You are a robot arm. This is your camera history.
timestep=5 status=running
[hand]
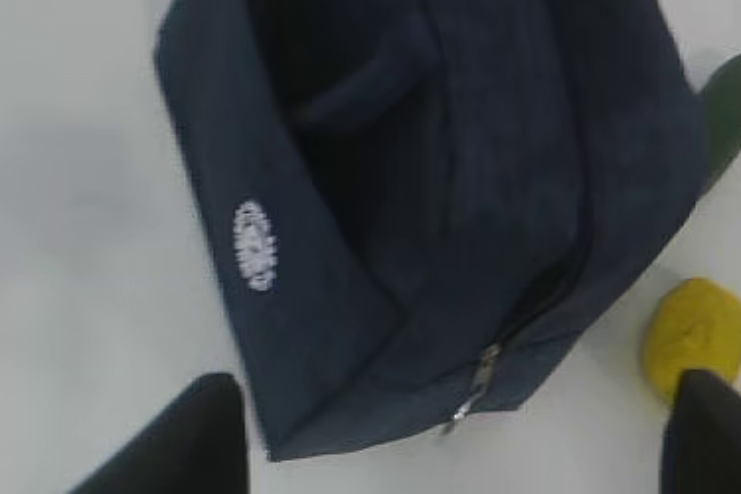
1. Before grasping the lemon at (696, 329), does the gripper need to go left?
No.
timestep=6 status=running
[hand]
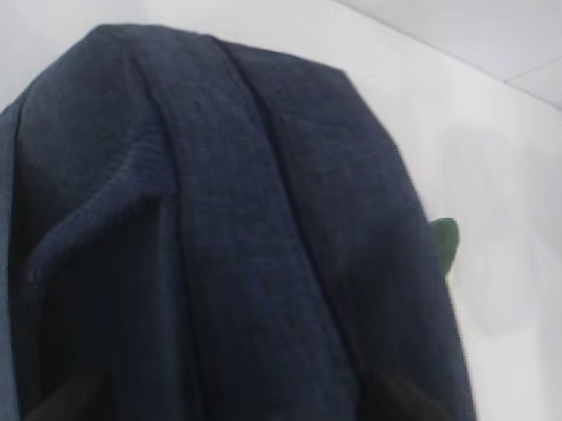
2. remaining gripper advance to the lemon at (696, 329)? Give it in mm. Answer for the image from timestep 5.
307mm.
